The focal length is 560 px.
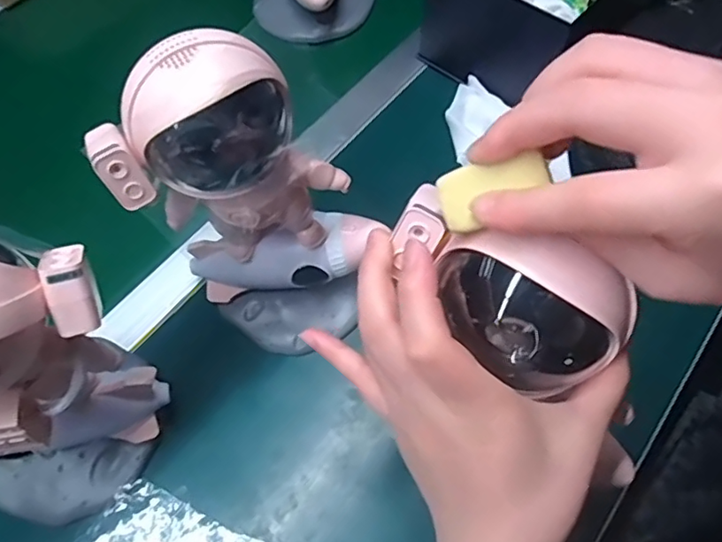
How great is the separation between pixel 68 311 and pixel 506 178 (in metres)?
0.20

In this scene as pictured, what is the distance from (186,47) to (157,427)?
0.833 feet

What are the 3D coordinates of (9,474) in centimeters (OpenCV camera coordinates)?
(-23.5, 13.6, 37.6)

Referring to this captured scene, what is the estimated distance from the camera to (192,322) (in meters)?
0.44

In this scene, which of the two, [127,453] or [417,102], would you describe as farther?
[417,102]

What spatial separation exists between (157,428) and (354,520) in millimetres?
149

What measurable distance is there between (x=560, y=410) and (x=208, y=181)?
0.672 ft

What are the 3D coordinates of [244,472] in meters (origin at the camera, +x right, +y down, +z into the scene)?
(-0.082, 0.142, 0.398)

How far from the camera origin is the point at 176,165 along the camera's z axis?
289mm

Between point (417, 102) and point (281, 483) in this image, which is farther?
point (417, 102)

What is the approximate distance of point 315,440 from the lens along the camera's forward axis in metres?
0.41

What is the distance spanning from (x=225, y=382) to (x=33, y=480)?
0.14 meters

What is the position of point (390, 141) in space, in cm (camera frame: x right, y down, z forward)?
(2.9, -12.5, 54.4)

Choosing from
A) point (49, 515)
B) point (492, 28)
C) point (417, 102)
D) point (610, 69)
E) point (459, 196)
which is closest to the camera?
point (610, 69)

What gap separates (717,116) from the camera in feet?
0.52

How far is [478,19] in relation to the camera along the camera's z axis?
0.50 metres

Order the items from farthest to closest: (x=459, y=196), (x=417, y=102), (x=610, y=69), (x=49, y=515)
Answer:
(x=417, y=102), (x=49, y=515), (x=459, y=196), (x=610, y=69)

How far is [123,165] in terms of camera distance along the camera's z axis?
0.932 ft

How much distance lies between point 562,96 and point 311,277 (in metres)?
0.26

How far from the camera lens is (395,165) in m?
0.53

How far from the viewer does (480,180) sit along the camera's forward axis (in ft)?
0.70

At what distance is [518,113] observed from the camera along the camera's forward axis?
194mm

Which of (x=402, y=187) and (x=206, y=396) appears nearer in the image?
(x=206, y=396)
